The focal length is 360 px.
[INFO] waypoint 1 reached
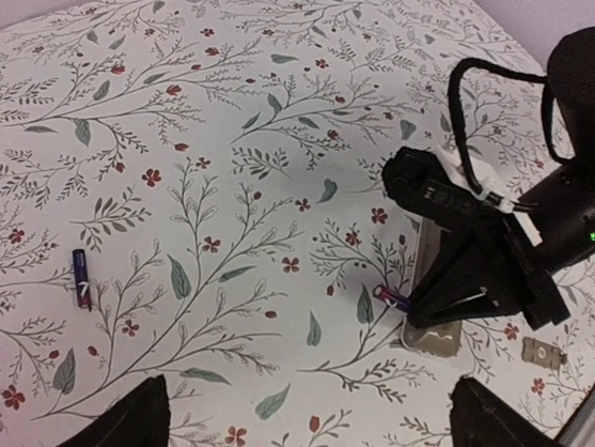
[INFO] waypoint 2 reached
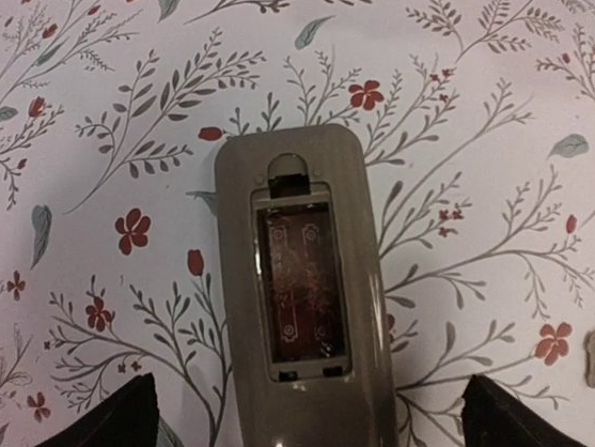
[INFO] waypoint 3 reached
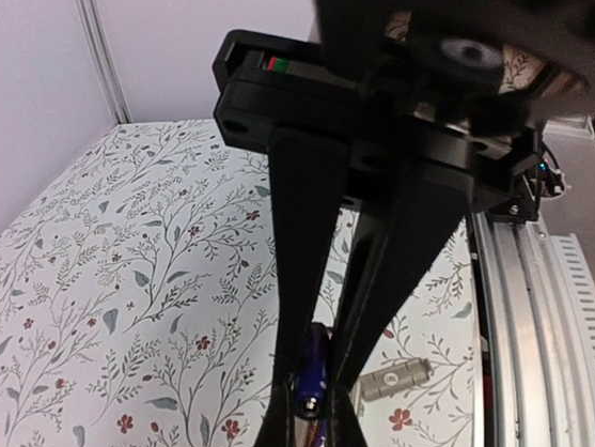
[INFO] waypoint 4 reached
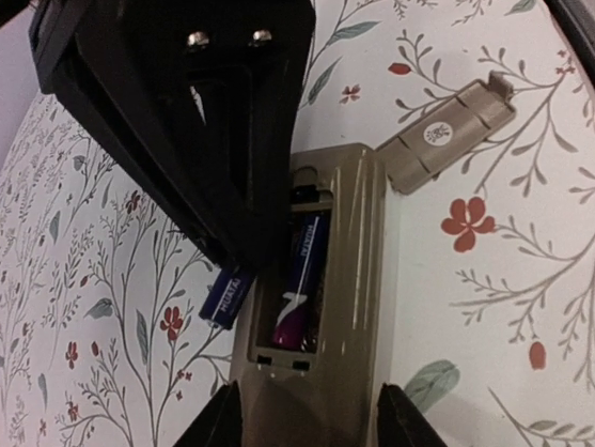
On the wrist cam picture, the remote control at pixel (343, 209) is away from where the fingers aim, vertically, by 4.0 centimeters up.
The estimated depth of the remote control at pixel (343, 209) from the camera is 11.3 centimeters.
